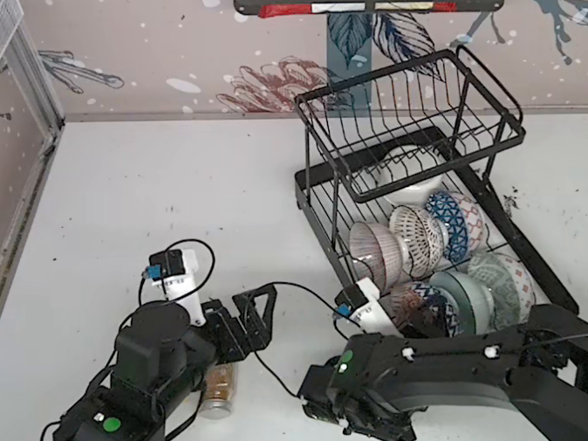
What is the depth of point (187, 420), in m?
0.682
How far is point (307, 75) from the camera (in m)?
1.218
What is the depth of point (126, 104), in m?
1.253
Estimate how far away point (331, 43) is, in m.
1.163
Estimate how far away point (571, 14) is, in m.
1.119
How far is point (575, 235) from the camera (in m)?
1.059
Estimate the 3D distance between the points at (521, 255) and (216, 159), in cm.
59.9
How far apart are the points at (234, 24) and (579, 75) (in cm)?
66.3
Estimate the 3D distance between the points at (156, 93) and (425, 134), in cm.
52.7
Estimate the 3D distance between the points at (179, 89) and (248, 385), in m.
0.596
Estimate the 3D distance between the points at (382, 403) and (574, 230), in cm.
57.6
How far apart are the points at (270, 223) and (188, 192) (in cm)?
16.7
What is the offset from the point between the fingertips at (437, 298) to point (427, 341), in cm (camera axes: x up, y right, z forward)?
-3.0, -3.0, -9.9
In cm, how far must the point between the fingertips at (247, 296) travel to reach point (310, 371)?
12.4
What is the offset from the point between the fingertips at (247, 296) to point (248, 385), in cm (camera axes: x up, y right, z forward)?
-14.2, -0.9, 8.2
